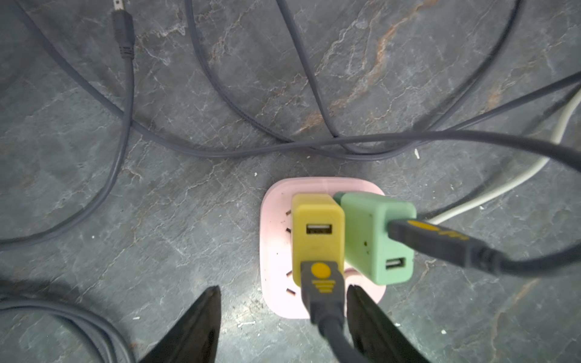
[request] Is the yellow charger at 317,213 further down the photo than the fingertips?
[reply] No.
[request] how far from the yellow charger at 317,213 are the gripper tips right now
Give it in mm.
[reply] About 39 mm straight-line.
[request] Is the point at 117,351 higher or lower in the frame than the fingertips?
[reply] In the frame, the point at 117,351 appears lower than the fingertips.
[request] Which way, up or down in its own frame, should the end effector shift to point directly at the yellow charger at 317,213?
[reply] Shift up.
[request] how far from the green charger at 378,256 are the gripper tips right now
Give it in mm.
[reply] About 50 mm straight-line.
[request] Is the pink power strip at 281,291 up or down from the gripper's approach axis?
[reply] Go down.
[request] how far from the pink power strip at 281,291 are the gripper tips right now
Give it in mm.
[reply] About 59 mm straight-line.
